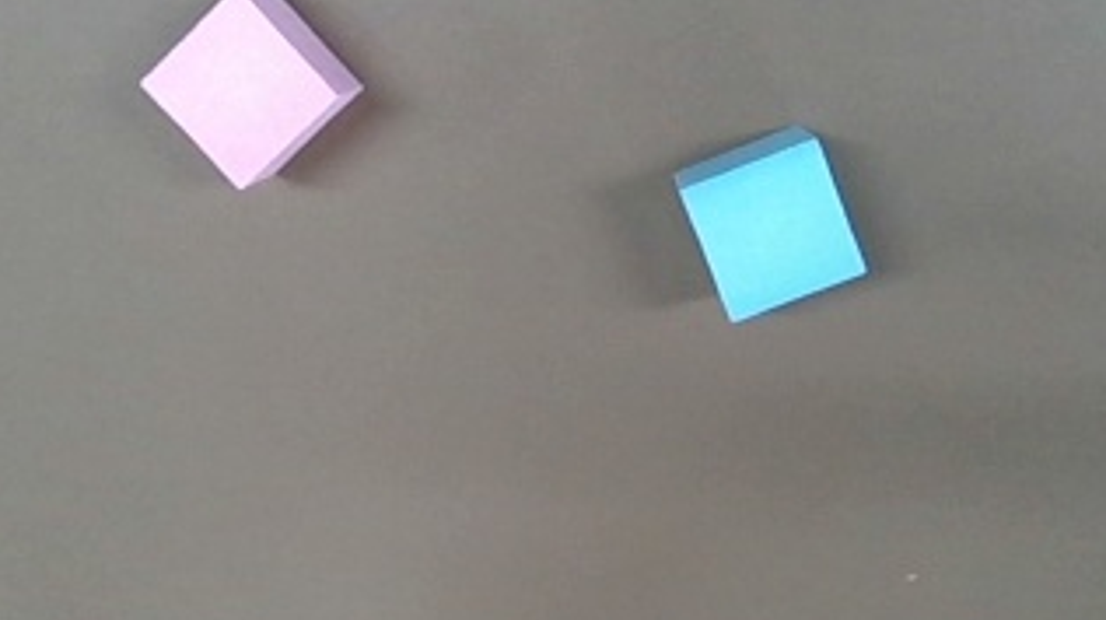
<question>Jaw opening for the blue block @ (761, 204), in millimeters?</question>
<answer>roughly 58 millimeters</answer>
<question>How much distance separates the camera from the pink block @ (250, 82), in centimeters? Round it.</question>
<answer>roughly 56 centimeters</answer>
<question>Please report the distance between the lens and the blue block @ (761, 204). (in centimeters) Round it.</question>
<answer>roughly 56 centimeters</answer>
